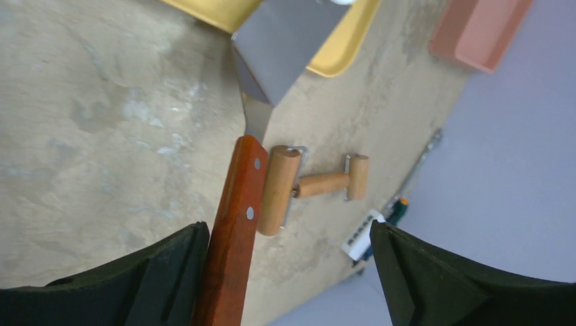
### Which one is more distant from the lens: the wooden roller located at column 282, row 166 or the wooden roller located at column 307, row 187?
The wooden roller located at column 307, row 187.

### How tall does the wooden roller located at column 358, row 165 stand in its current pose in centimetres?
4.1 centimeters.

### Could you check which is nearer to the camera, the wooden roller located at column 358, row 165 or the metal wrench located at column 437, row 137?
The wooden roller.

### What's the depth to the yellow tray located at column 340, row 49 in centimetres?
30.4 centimeters.

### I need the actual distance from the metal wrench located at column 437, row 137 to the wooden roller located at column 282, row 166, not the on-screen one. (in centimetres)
45.1 centimeters.

